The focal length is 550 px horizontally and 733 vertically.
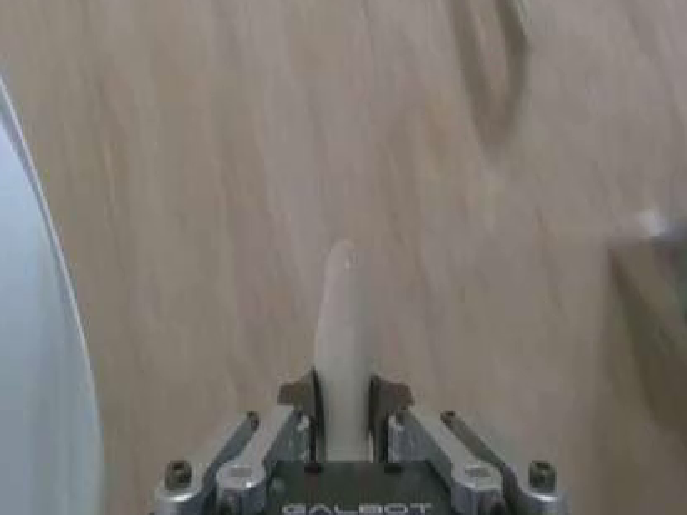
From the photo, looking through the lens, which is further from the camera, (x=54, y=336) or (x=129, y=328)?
(x=129, y=328)

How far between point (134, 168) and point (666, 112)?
50.6 cm

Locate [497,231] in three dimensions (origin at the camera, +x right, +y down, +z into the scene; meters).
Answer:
(0.141, -0.018, 0.508)

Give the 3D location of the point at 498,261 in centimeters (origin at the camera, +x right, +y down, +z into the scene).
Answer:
(14.2, 0.2, 50.7)

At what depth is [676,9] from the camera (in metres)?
0.498

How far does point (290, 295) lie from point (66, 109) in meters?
0.280

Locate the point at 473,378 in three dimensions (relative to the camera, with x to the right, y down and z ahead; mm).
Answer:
(118, 82, 505)

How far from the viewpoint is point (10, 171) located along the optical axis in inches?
9.20

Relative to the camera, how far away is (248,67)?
539 mm

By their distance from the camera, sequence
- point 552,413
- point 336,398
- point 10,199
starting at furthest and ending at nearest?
point 552,413, point 10,199, point 336,398

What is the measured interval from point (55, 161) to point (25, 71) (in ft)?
0.278

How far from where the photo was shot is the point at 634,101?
1.637 feet

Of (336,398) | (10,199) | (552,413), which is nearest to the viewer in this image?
(336,398)

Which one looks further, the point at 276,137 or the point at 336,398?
the point at 276,137

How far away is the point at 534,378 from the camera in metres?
0.500

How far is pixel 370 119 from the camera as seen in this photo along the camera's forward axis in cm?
52.4

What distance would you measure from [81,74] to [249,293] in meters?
0.252

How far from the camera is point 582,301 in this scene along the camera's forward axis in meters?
0.497

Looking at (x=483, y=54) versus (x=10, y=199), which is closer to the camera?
(x=10, y=199)

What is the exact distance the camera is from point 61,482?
23.8cm

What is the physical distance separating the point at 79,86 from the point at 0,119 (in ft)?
1.139

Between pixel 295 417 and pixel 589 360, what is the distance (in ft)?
1.330

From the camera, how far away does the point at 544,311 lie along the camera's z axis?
0.501 metres
